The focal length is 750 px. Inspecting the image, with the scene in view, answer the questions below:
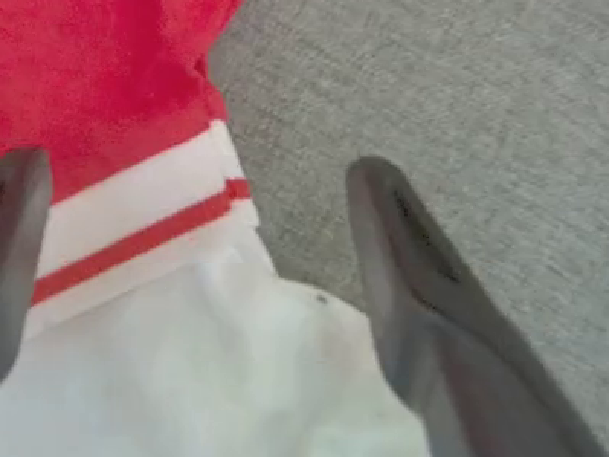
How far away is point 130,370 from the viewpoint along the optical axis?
146 mm

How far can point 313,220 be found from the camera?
0.143m

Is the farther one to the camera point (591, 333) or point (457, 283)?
point (591, 333)

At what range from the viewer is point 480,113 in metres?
0.146

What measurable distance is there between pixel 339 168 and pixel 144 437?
0.206 feet

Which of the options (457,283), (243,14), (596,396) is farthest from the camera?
(596,396)

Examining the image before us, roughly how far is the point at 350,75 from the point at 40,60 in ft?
0.195

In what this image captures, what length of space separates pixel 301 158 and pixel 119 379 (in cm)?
5.4

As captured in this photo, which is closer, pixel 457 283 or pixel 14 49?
pixel 457 283

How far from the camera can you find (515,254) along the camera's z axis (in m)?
0.150

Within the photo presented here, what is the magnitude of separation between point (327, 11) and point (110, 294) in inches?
2.63

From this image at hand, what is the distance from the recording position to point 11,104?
0.453ft

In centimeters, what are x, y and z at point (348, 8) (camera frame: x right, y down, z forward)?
(0.9, -4.1, 13.9)

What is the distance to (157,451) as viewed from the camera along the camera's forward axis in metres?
0.148

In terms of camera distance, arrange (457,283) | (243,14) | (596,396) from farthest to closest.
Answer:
(596,396) > (243,14) > (457,283)

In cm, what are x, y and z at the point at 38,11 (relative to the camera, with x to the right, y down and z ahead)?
(-5.1, -4.1, 13.7)

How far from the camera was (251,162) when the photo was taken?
0.140m

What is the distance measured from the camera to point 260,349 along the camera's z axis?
0.146 meters

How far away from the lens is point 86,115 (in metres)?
0.139

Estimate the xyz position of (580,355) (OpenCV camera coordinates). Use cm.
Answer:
(5.0, 2.2, 15.5)

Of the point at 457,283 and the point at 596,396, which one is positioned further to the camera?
the point at 596,396

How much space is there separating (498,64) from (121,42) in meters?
0.071
